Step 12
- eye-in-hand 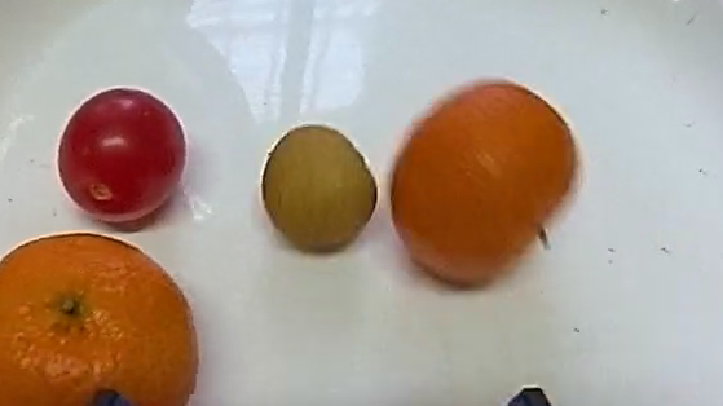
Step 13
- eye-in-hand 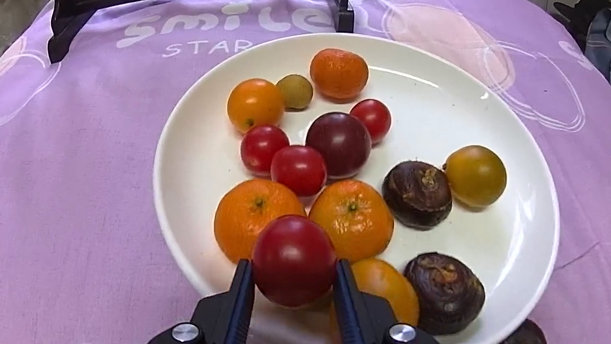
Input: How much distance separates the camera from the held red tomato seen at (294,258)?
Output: approximately 0.105 m
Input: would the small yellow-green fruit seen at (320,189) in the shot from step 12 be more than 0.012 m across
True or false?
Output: true
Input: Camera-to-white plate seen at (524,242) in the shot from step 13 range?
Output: approximately 0.171 m
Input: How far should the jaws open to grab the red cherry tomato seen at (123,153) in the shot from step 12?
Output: approximately 0.030 m
